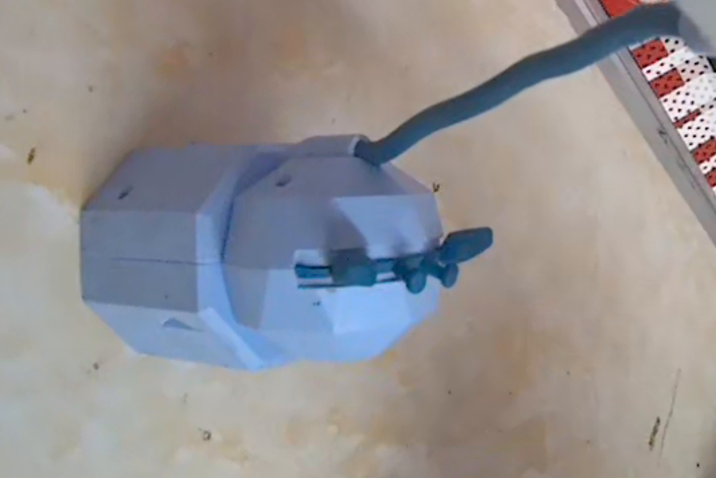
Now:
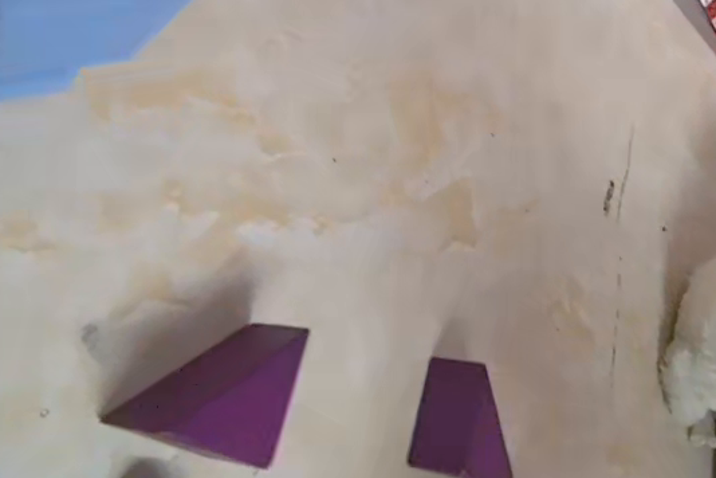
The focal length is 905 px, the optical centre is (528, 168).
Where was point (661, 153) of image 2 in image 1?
[701, 393]
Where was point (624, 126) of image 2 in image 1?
[672, 368]
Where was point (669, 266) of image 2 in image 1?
out of view
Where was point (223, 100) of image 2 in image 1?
hidden
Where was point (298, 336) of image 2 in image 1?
out of view
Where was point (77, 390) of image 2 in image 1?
out of view
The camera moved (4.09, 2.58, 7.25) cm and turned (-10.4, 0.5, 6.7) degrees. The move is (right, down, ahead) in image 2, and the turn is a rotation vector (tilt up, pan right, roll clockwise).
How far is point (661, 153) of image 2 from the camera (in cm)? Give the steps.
Same point in image 1: (701, 393)
Lens distortion: small, but non-square pixels can throw off triangulation
Depth ≈ 58.8 cm
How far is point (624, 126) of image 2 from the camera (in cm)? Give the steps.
Same point in image 1: (672, 368)
Lens distortion: small, but non-square pixels can throw off triangulation
Depth ≈ 54.2 cm
